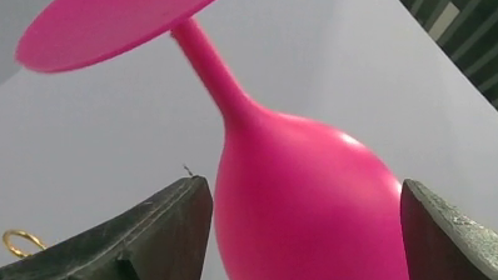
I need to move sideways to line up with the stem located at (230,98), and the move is 0.022 metres left.
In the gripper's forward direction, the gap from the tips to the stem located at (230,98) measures 0.019 metres.
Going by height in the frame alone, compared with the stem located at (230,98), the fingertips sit lower.
